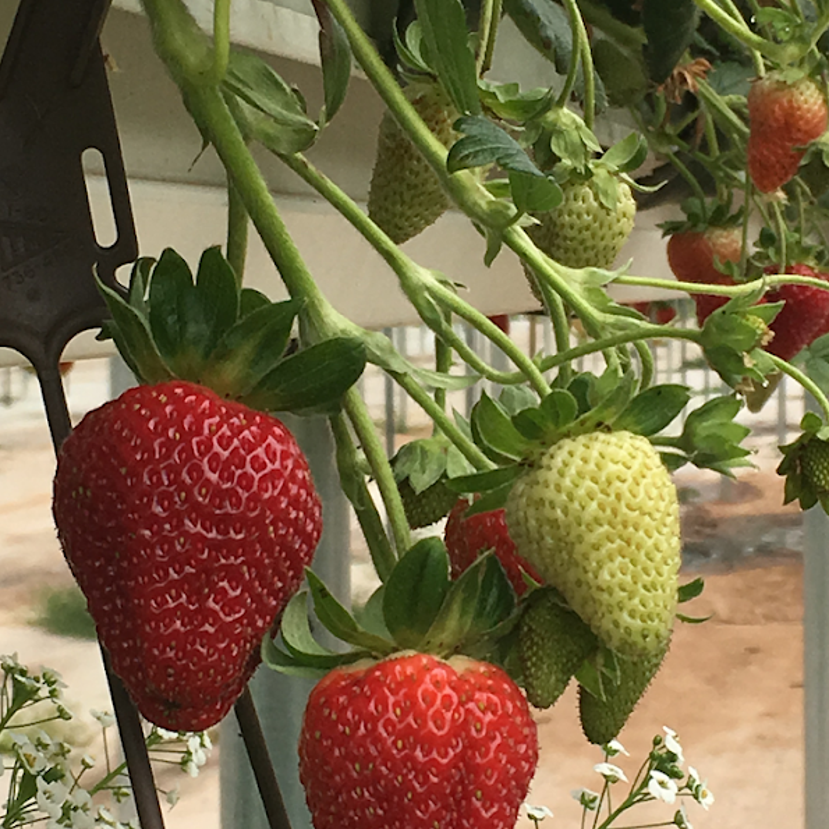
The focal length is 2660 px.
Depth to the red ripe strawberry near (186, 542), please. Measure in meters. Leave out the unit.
0.418
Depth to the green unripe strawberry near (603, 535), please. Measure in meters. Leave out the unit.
0.425
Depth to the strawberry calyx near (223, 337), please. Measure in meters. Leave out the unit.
0.428
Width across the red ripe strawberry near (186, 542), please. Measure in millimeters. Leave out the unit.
40
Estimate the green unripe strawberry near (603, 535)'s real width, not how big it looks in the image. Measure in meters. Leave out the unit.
0.025
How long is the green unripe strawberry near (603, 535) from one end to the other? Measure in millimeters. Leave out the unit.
38
